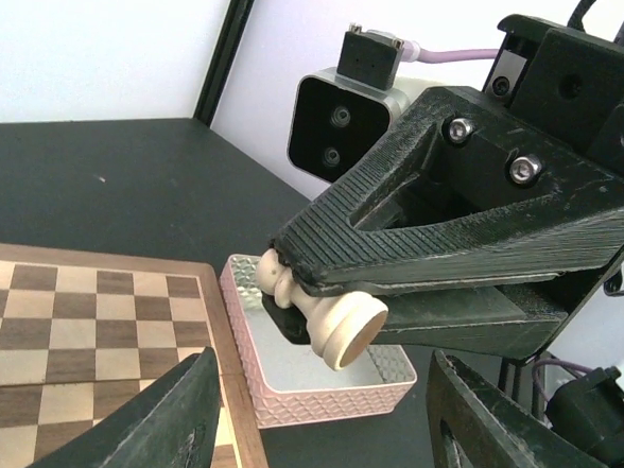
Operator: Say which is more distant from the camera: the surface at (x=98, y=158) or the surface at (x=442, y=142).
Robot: surface at (x=98, y=158)
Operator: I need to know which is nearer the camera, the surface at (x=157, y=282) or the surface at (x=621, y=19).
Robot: surface at (x=157, y=282)
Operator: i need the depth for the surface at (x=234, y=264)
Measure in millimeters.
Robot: 453
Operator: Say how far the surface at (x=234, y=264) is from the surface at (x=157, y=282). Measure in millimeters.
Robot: 84
